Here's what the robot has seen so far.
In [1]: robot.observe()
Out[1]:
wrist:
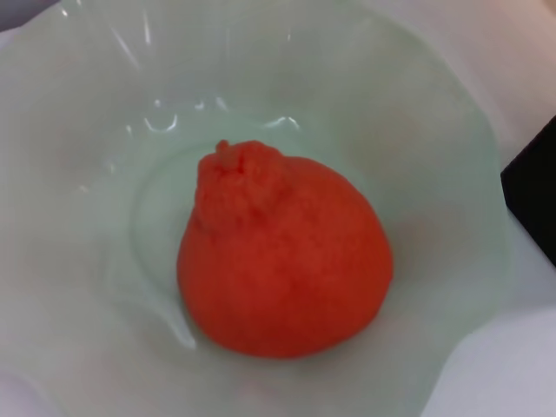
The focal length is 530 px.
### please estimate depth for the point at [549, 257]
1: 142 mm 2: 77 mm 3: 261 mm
3

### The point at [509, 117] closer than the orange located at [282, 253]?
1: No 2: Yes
1

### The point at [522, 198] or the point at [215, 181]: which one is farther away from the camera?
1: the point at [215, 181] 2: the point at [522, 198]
2

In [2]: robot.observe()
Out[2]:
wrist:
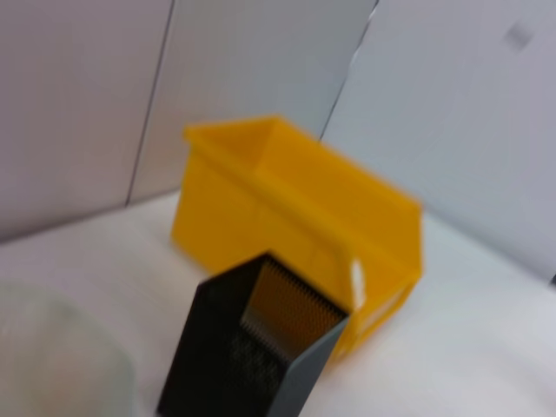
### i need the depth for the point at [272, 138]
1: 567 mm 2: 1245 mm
1

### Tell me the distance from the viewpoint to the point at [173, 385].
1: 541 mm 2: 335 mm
2

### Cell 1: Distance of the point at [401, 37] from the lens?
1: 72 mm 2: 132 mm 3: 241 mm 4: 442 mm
3

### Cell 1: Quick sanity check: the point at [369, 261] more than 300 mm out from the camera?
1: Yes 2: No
2

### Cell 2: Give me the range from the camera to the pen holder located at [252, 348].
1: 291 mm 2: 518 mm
1

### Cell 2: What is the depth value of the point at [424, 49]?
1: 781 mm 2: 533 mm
1

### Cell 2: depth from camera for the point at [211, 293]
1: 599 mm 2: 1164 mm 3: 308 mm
3

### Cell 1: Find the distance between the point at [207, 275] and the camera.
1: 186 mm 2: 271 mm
1

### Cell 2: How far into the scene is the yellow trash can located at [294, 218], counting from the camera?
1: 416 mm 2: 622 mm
1

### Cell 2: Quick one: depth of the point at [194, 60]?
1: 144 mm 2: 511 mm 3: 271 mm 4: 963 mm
2

